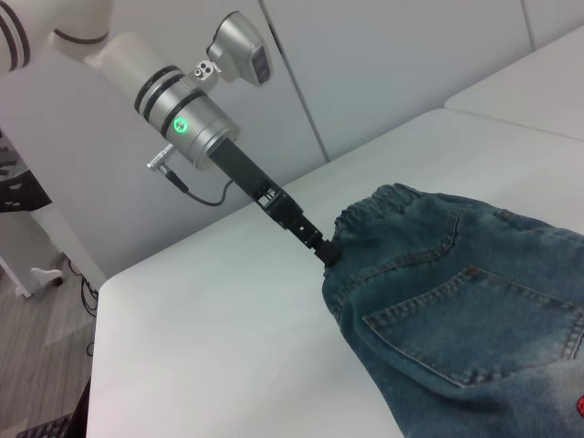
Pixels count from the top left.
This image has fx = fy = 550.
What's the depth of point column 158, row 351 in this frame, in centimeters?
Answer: 59.7
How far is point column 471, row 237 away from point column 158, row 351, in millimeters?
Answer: 345
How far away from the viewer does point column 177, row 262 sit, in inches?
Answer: 30.8
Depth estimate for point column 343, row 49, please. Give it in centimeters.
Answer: 80.0
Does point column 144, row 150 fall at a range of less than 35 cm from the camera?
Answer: Nope.
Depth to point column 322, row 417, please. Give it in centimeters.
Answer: 41.6
